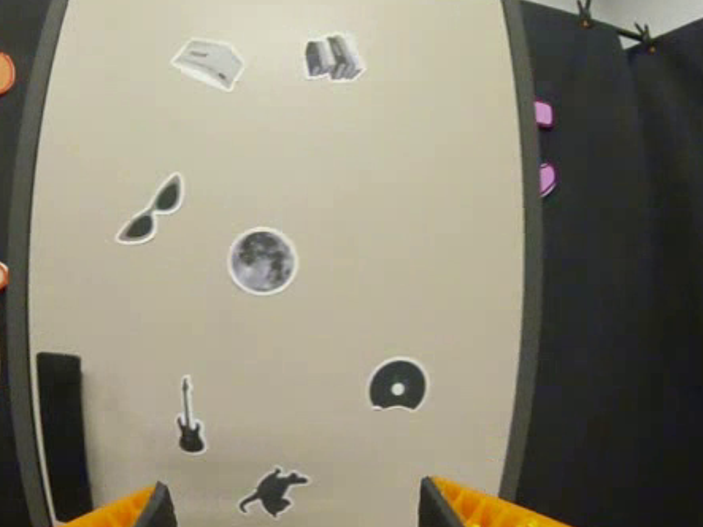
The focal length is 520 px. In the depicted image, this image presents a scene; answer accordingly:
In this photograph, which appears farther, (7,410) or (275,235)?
(7,410)

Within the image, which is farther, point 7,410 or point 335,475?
point 7,410

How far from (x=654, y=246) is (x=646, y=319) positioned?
20.2 centimetres

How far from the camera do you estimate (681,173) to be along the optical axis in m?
1.01

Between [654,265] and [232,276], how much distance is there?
3.650 feet

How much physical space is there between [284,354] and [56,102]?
26.9cm

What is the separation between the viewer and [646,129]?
111.0 centimetres

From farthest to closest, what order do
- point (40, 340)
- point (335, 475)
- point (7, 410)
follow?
point (7, 410) > point (335, 475) > point (40, 340)

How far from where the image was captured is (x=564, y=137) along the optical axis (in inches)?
40.65

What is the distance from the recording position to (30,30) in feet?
2.44

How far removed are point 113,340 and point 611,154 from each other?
3.712ft

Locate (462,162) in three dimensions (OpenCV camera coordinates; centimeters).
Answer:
(8.7, -8.7, 37.7)

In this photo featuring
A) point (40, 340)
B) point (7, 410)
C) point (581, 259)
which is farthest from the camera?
point (581, 259)

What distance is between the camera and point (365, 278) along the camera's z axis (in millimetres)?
358

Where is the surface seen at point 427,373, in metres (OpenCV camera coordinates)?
(0.058, 0.092, 0.366)

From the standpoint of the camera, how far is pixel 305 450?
1.139ft

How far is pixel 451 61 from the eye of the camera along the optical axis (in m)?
0.38

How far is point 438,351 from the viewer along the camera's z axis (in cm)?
36.8

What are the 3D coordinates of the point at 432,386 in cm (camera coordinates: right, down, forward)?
(6.2, 10.3, 36.6)

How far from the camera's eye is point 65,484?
10.97 inches

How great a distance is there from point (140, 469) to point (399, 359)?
21.2cm

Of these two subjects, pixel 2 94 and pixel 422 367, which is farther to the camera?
pixel 2 94

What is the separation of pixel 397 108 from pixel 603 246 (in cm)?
85.6
